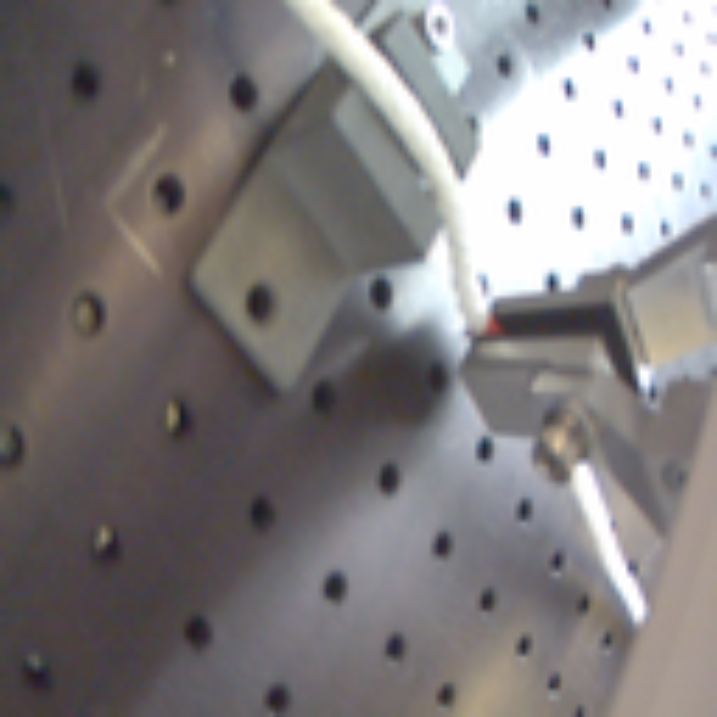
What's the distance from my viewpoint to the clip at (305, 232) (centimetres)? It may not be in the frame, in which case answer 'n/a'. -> 12.7
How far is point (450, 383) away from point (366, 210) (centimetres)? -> 5.5
